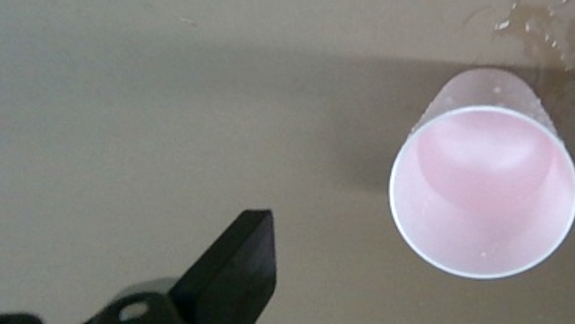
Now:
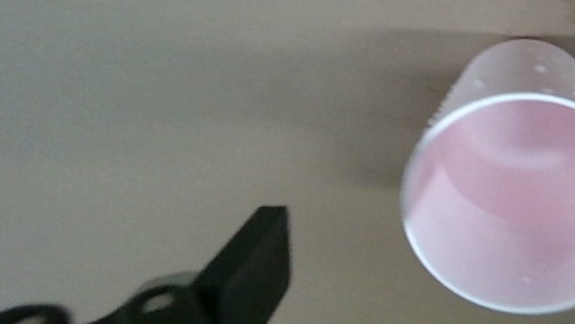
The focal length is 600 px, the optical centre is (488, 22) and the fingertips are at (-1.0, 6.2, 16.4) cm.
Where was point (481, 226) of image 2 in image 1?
[449, 214]
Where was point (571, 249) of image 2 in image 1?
[518, 232]
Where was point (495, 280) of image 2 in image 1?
[459, 254]
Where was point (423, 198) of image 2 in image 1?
[404, 191]
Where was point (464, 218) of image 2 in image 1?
[436, 208]
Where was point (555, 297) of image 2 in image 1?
[505, 266]
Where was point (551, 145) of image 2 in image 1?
[505, 154]
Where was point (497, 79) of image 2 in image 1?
[464, 98]
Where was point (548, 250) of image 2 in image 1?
[500, 233]
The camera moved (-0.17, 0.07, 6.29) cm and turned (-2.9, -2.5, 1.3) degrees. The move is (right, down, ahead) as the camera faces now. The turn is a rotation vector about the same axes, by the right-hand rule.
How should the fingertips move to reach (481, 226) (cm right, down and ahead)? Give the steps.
Match in image 1: (449, 214)
Lens distortion: small
Without the rotation = (449, 214) rotated by (2.9, 2.5, -1.3) degrees = (480, 181)
Shift in y = 181 - 226 = -45 px
Pixels from centre = 181 - 22 = 159 px
Depth = (focal length * move down - pixels from centre * move ahead) / shift = (600 * 0.07 - 159 * 6.29) / (-45) = (42 - 1000.11) / (-45) = -958.11 / (-45) = 21.3 cm
Right of the camera = (x - centre x) * depth / focal length = (481 - 488) * 21.3 / 600 = -0.2 cm
Down from the camera = (y - centre y) * depth / focal length = (226 - 22) * 21.3 / 600 = 7.2 cm
From the fingertips = (right, down, depth) - fingertips = (-0.2, 7.2, 21.3) - (-1.0, 6.2, 16.4) = (0.8, 1.0, 4.9) cm
Between the fingers? no
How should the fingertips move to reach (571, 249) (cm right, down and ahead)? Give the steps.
Match in image 1: (518, 232)
Lens distortion: small
Without the rotation = (518, 232) rotated by (2.9, 2.5, -1.3) degrees = (548, 198)
Shift in y = 198 - 249 = -51 px
Pixels from centre = 198 - 22 = 176 px
Depth = (focal length * move down - pixels from centre * move ahead) / shift = (600 * 0.07 - 176 * 6.29) / (-51) = (42 - 1107.04) / (-51) = -1065.04 / (-51) = 20.9 cm
Right of the camera = (x - centre x) * depth / focal length = (571 - 488) * 20.9 / 600 = 2.9 cm
Down from the camera = (y - centre y) * depth / focal length = (249 - 22) * 20.9 / 600 = 7.9 cm
From the fingertips = (right, down, depth) - fingertips = (2.9, 7.9, 20.9) - (-1.0, 6.2, 16.4) = (3.9, 1.7, 4.5) cm
Between the fingers? no
